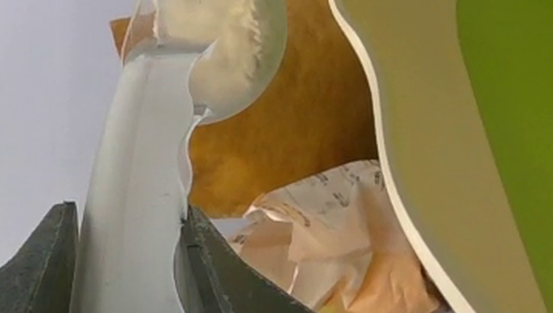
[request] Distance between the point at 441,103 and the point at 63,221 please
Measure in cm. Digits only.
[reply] 26.4
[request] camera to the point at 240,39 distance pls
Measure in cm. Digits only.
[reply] 17.1
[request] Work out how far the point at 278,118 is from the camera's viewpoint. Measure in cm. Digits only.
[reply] 62.6
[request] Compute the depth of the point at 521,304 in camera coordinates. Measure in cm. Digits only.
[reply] 30.4
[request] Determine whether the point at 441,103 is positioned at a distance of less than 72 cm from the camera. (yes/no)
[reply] yes
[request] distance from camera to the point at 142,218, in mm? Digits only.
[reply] 139
